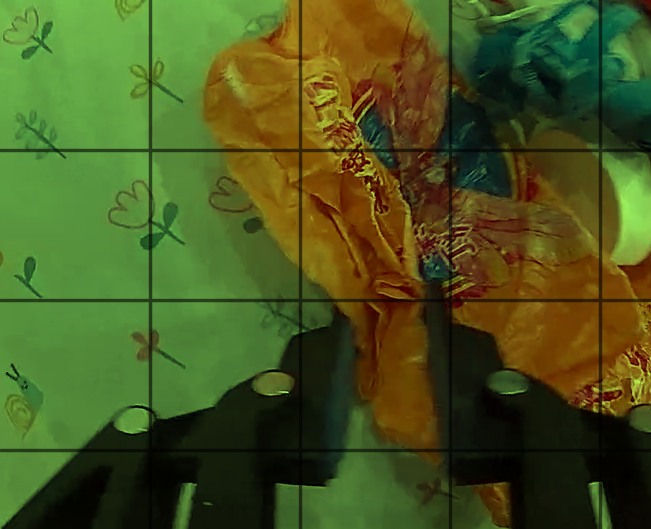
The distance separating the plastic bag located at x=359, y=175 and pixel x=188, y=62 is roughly seven centimetres.
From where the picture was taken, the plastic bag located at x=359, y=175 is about eleven centimetres away.
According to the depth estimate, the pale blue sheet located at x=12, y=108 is twelve centimetres from the camera.
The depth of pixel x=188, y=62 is thirteen centimetres.
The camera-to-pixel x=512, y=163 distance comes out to thirteen centimetres.
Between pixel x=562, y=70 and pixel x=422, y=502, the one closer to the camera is pixel x=562, y=70.
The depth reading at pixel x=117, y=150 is thirteen centimetres.
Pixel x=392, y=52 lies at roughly thirteen centimetres from the camera.
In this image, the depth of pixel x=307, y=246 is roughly twelve centimetres.
